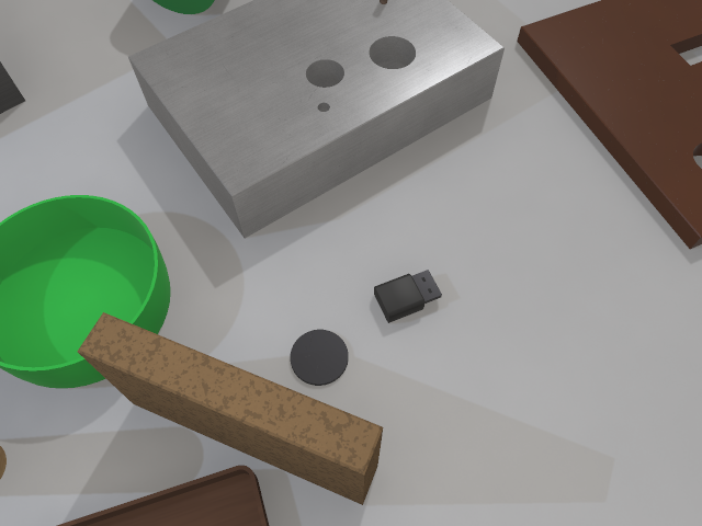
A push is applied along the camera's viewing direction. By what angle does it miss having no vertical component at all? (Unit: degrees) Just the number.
61
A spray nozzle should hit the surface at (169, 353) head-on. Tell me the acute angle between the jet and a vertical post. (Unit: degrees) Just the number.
0
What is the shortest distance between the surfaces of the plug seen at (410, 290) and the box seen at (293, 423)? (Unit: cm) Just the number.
5.9
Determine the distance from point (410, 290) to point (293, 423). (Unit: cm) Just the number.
10.1
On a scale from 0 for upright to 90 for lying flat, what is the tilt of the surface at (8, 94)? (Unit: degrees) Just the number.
0
